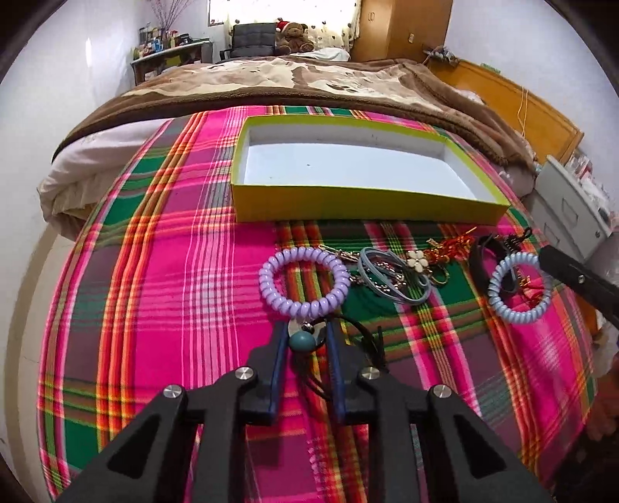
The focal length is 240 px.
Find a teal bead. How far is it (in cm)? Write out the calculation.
Pixel: (301, 341)
Endpoints: (288, 341), (315, 341)
Apparent size = 315 - 288 = 27 px
Physical size ≈ 1.2 cm
Depth = focal length · physical size / apparent size = 240 · 1.2 / 27 = 10.7 cm
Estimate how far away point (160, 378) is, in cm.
10.2
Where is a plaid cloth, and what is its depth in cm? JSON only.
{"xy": [158, 303], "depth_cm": 12.7}
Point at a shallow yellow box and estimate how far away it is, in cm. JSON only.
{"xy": [295, 166], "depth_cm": 21.8}
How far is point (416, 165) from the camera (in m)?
0.253
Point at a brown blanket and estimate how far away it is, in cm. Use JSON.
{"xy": [400, 88], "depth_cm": 96.8}
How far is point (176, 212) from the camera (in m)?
0.173
